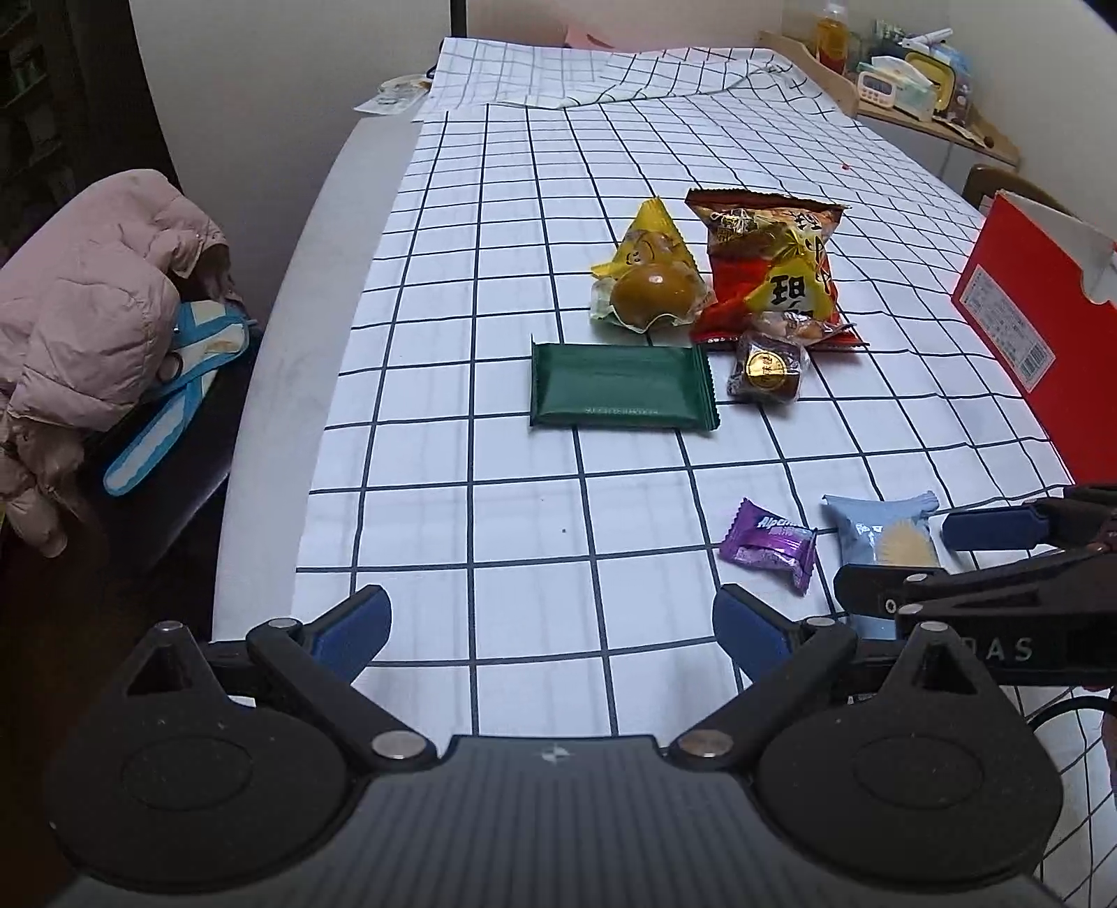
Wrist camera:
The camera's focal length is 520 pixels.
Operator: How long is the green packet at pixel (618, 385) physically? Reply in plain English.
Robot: Looks like 8.6 centimetres.
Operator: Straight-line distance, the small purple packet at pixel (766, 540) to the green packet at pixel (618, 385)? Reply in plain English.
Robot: Approximately 9.8 centimetres.
